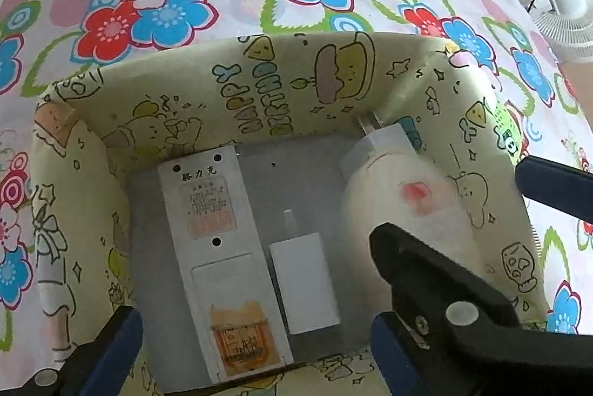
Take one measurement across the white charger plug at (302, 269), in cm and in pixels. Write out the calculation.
True span ~ 2.5 cm
Endpoints: (276, 276), (326, 264)
Span in pixels = sqrt((326 - 276)**2 + (276 - 264)**2) = 51 px
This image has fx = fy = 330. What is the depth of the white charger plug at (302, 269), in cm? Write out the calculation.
Distance = focal length * true span / span in pixels = 330 * 2.5 / 51 = 16.2 cm
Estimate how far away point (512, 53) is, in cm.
27.0
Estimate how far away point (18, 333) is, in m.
0.172
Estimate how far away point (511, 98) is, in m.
0.251
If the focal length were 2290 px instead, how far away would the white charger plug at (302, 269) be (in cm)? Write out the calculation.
Distance = focal length * true span / span in pixels = 2290 * 2.5 / 51 = 112.3 cm
